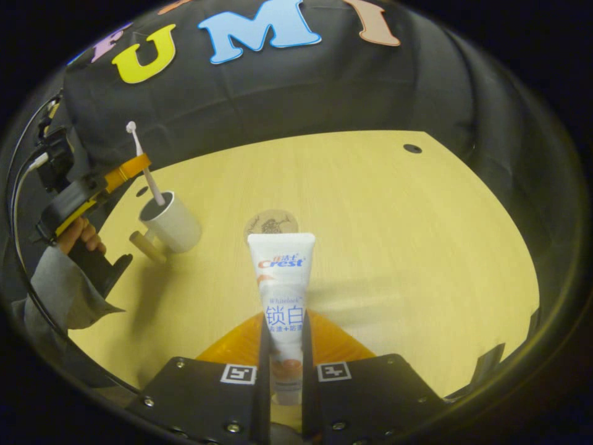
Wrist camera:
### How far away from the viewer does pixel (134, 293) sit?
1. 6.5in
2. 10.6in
2.

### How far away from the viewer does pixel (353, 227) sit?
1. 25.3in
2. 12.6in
2.

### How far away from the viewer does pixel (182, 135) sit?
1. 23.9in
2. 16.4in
1.

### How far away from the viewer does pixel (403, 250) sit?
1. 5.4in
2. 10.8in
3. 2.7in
2.

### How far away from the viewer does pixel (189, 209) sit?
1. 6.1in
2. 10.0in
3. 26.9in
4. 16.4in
4.

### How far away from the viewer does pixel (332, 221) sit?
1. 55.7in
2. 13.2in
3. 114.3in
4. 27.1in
2.

